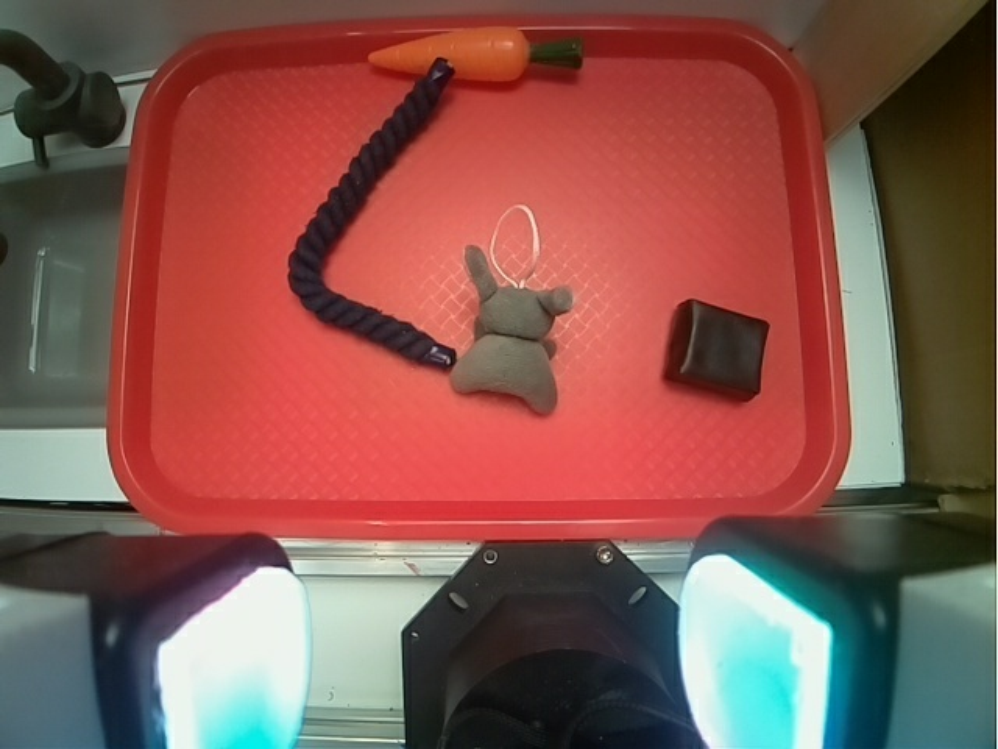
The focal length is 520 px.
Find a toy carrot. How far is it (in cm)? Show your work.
Location: (454, 53)
Edge pixels: (371, 53), (580, 53)
Apparent span = 580 − 371 = 209 px
Actual span ≈ 12.8 cm
Distance = focal length × actual span / apparent span = 520 × 12.8 / 209 = 31.8 cm
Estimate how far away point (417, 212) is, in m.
0.307
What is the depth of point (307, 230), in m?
0.296
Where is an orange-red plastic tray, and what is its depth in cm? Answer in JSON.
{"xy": [811, 234], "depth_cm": 29.3}
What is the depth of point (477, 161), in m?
0.310
